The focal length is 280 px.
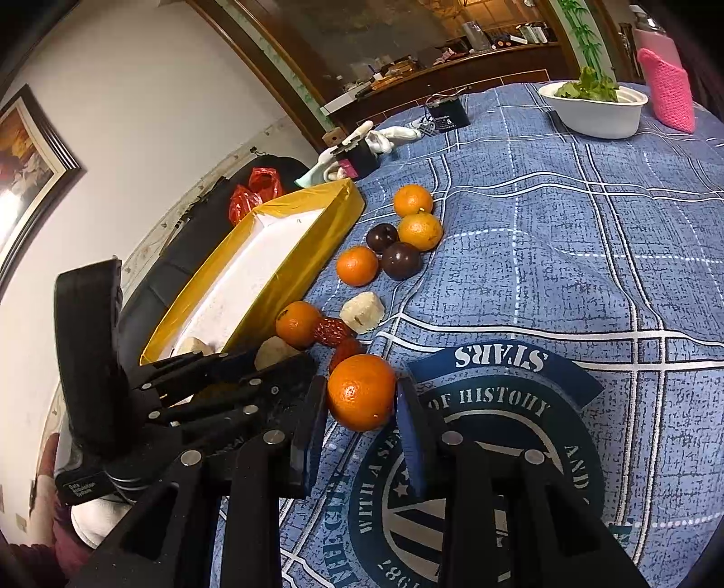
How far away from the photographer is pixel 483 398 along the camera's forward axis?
0.393ft

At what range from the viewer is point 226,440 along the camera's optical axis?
0.099 meters

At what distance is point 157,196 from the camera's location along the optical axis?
1.069 m

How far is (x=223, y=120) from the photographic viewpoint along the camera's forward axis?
1237 millimetres

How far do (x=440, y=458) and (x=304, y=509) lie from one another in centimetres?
9.6

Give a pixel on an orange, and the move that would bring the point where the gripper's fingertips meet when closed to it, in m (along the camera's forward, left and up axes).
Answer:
(361, 391), offset (-0.023, 0.000, 0.005)

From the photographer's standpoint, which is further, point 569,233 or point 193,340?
point 193,340

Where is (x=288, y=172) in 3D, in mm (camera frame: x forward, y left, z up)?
(1329, 378, 746)

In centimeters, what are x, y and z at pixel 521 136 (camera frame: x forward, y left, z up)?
(24.7, -19.9, 21.4)

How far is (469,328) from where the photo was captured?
0.149 metres

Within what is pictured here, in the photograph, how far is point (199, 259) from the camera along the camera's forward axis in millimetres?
1079

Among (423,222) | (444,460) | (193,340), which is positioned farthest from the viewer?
(193,340)

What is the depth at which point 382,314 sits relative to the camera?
7.39 inches

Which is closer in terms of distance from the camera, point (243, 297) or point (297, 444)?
point (297, 444)

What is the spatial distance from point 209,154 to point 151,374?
1.595 meters

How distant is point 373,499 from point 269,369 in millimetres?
95

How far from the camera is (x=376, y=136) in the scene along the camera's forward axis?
14.89 inches

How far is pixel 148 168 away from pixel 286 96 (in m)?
0.894
